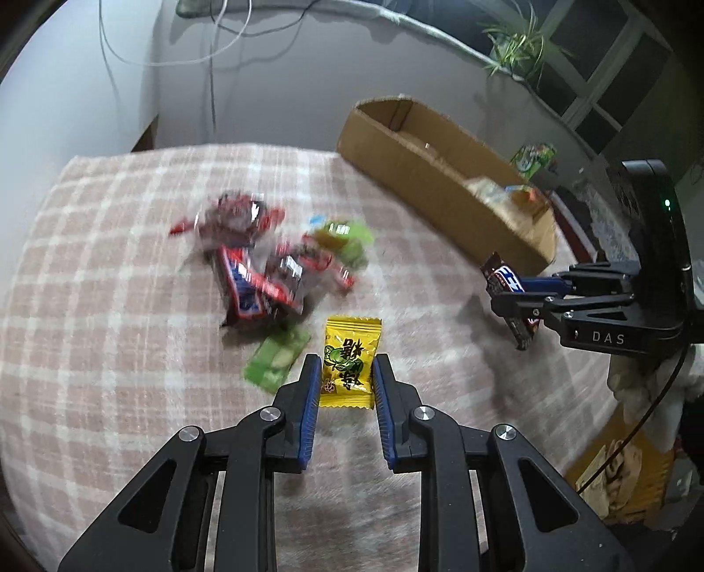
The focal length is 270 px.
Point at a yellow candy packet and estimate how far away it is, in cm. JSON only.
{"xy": [350, 338], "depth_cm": 12.3}
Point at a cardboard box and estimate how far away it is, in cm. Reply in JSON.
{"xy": [409, 148], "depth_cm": 21.4}
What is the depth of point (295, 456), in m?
0.063
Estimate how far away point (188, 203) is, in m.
0.190
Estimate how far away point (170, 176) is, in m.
0.196
